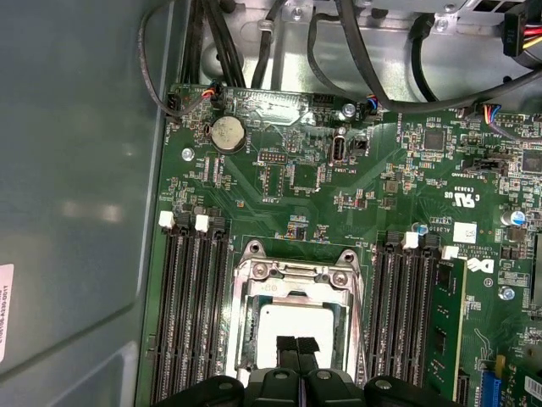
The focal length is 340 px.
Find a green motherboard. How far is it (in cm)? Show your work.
Location: (307, 177)
Edge pixels: (152, 246), (536, 248)
Span in pixels = sqrt((536 - 152)^2 + (248 - 246)^2) = 384 px
True span: about 22.6 cm
Distance = focal length * true span / span in pixels = 340 * 22.6 / 384 = 20.0 cm
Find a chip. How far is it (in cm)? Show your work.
Location: (531, 164)
Edge pixels: (531, 150), (531, 171)
Span in pixels = 171 - 150 = 21 px
True span: about 1.3 cm
Distance = focal length * true span / span in pixels = 340 * 1.3 / 21 = 21.0 cm
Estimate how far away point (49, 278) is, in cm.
12.0
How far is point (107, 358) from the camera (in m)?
0.166
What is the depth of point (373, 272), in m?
0.196
